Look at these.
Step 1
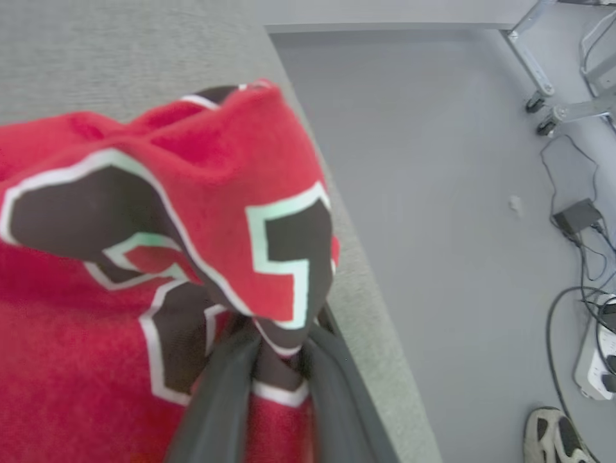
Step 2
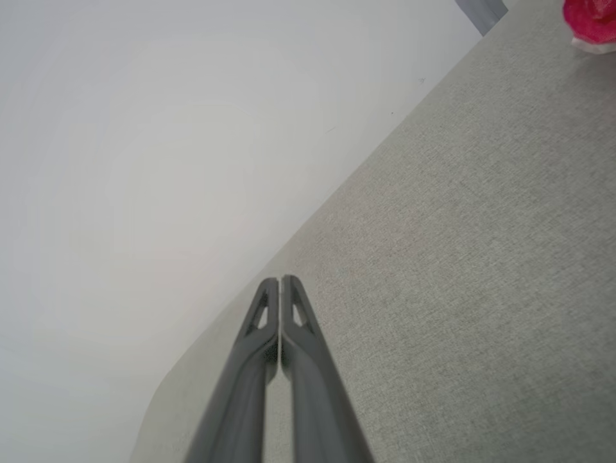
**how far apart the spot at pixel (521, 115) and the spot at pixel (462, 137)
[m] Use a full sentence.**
The distance from the spot at pixel (521, 115) to the spot at pixel (462, 137) is 0.045m.

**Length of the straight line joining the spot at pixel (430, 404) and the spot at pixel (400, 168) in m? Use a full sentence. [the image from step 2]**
In the real scene, the spot at pixel (430, 404) and the spot at pixel (400, 168) are separated by 0.221m, point to point.

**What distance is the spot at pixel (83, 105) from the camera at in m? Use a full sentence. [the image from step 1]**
Measured from the camera, the spot at pixel (83, 105) is 0.170m away.

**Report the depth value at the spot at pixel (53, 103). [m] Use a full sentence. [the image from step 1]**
The depth at the spot at pixel (53, 103) is 0.164m.

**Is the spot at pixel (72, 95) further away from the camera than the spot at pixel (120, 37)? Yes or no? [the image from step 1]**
no

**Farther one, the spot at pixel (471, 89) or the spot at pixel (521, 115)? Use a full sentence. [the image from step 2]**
Out of the spot at pixel (471, 89) and the spot at pixel (521, 115), the one further from the camera is the spot at pixel (471, 89).

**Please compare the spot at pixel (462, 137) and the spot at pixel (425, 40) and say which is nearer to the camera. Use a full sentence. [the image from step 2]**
Of the spot at pixel (425, 40) and the spot at pixel (462, 137), the one nearer the lens is the spot at pixel (462, 137).

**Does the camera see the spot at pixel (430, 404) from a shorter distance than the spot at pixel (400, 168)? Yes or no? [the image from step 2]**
yes

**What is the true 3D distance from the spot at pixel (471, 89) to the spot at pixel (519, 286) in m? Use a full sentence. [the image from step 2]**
In the real scene, the spot at pixel (471, 89) and the spot at pixel (519, 286) are separated by 0.220m, point to point.

